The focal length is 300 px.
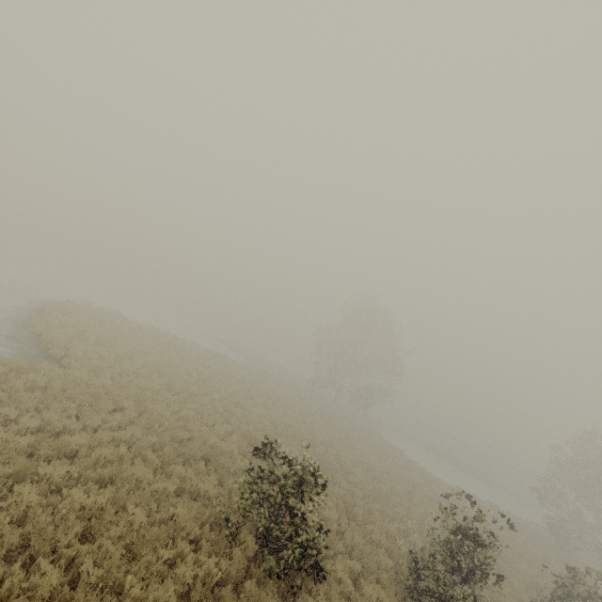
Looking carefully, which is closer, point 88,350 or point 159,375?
point 88,350

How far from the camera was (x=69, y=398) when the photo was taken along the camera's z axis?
35.7 feet

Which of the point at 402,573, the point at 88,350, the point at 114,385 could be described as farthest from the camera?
the point at 88,350

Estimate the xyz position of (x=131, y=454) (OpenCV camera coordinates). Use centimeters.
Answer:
(-539, 489, 956)

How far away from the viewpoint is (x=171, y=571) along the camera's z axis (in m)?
6.60

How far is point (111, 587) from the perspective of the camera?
228 inches

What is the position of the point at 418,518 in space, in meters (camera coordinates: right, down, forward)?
(6.67, 12.41, 17.16)

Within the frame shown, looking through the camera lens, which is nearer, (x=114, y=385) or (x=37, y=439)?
(x=37, y=439)

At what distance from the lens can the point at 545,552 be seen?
80.8 ft

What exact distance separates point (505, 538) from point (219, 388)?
950 inches

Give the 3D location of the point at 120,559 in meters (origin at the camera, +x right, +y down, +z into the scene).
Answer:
(-3.87, 5.55, 6.47)

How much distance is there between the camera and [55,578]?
499cm

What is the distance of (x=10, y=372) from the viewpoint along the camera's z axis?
34.2 feet

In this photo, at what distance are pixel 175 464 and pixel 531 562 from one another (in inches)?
971

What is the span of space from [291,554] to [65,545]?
513 cm

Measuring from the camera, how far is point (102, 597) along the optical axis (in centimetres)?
559

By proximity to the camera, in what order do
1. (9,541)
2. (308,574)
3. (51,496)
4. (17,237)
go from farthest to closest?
(17,237), (308,574), (51,496), (9,541)

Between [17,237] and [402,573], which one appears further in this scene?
[17,237]

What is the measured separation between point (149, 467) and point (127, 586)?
424cm

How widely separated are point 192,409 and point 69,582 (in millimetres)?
9884
